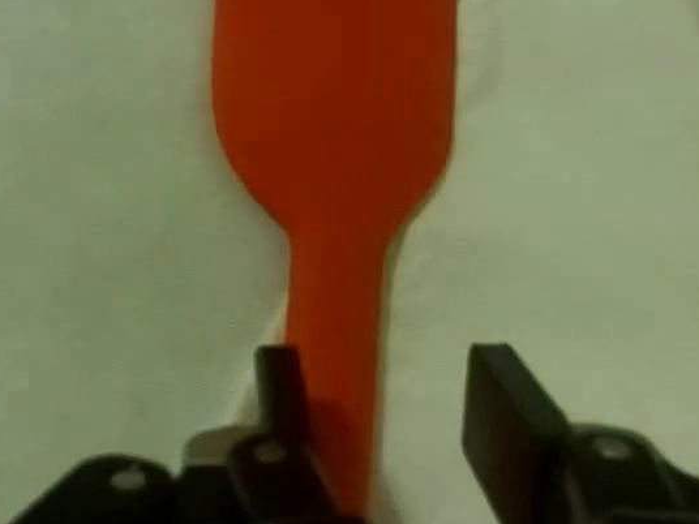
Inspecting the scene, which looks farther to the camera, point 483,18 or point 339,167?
point 483,18

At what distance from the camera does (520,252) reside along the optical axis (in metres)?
0.226

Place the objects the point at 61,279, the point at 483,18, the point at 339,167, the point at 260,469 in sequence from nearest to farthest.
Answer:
the point at 260,469
the point at 61,279
the point at 339,167
the point at 483,18

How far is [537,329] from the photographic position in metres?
0.227

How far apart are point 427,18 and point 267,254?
65 millimetres

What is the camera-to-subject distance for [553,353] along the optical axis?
22.8 cm

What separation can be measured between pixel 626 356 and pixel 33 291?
0.456 feet

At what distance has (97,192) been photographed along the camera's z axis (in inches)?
7.37

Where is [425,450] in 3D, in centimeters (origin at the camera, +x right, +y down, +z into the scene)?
(1.6, 4.1, 21.1)

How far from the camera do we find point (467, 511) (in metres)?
0.210

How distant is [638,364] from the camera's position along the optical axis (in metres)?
0.238

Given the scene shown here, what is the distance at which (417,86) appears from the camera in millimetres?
215

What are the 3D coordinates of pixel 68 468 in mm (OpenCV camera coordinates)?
(-55, 40, 180)

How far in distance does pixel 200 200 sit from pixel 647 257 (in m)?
0.113

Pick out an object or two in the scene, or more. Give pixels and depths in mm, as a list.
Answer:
- paper [21,146]: 182 mm

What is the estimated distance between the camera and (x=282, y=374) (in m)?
0.152

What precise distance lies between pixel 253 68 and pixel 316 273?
0.045m
